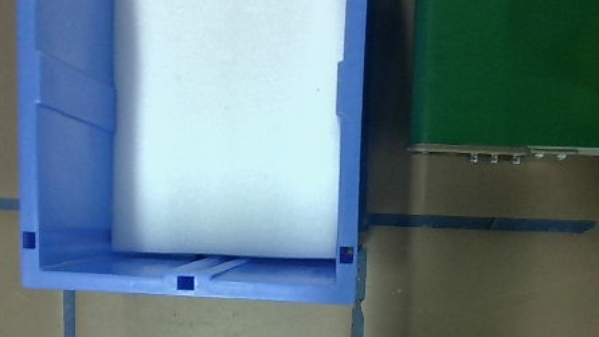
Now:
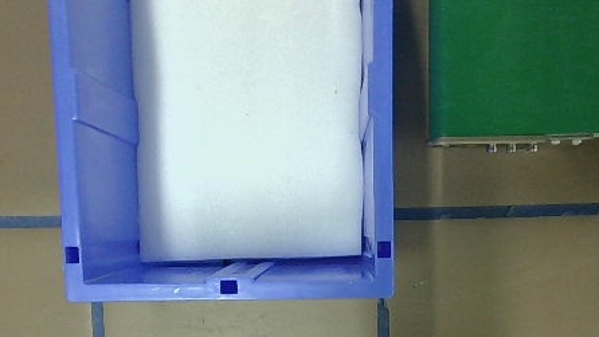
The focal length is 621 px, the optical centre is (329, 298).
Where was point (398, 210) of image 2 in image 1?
[374, 215]
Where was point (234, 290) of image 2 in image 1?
[190, 286]
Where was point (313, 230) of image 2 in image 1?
[287, 230]
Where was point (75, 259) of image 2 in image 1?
[32, 245]
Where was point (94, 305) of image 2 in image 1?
[66, 292]
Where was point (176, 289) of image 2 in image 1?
[132, 281]
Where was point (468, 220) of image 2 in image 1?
[449, 230]
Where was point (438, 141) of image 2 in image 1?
[417, 147]
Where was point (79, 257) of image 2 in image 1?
[36, 242]
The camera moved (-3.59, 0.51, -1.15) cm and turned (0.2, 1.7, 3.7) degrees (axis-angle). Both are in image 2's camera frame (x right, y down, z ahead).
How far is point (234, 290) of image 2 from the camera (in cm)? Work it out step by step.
In image 1: (190, 286)
Lens distortion: small
With the camera's turn undone = (190, 286) rotated by (-0.2, -1.7, -3.7) degrees = (170, 298)
Parallax in x = 170 - 234 = -64 px
Pixels from centre = 170 - 329 = -159 px
Depth = (focal length · move right - pixels from centre · move ahead) / parallax = (621 · (-3.59) - (-159) · (-1.15)) / (-64) = (-2229.39 - 182.85) / (-64) = -2412.24 / (-64) = 37.7 cm
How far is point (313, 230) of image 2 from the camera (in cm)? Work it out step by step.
In image 1: (287, 230)
Lens distortion: small
With the camera's turn undone = (287, 230) rotated by (-0.2, -1.7, -3.7) degrees = (264, 235)
Parallax in x = 264 - 313 = -49 px
Pixels from centre = 264 - 329 = -65 px
Depth = (focal length · move right - pixels from centre · move ahead) / parallax = (621 · (-3.59) - (-65) · (-1.15)) / (-49) = (-2229.39 - 74.75) / (-49) = -2304.14 / (-49) = 47.0 cm
